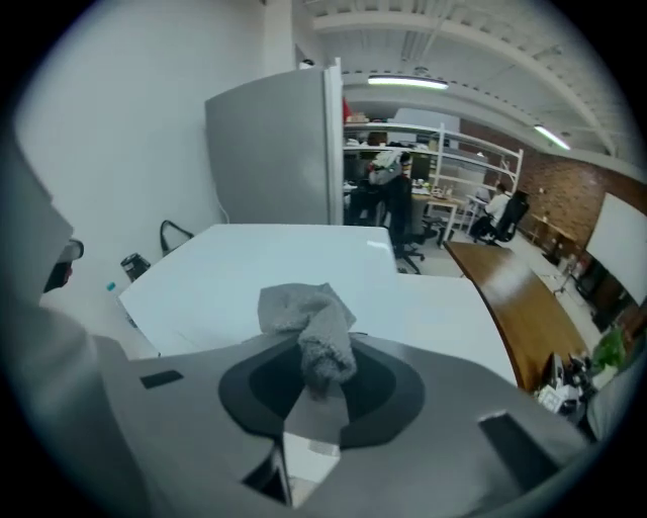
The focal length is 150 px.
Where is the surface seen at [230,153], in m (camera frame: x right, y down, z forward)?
(-0.414, -0.457, 0.526)

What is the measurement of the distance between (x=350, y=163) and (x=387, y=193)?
1688 mm

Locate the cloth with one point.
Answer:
[308, 325]

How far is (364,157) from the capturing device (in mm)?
2971

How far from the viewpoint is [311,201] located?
62.5 centimetres

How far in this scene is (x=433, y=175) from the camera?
233.0 centimetres

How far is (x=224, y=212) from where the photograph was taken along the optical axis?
70.3cm

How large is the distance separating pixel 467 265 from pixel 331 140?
824mm

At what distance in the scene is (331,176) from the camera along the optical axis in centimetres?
55.2

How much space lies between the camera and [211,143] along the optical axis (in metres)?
0.497

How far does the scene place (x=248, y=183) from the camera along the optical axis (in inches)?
23.76

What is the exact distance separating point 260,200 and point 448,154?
332.8 centimetres

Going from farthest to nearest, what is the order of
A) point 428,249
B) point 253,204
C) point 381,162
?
point 428,249, point 381,162, point 253,204

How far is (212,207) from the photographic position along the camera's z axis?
2.224ft

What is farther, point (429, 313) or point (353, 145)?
point (353, 145)

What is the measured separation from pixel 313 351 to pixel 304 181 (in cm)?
62.3

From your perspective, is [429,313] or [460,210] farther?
[460,210]

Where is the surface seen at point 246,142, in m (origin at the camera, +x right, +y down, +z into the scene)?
(-0.329, -0.479, 0.499)
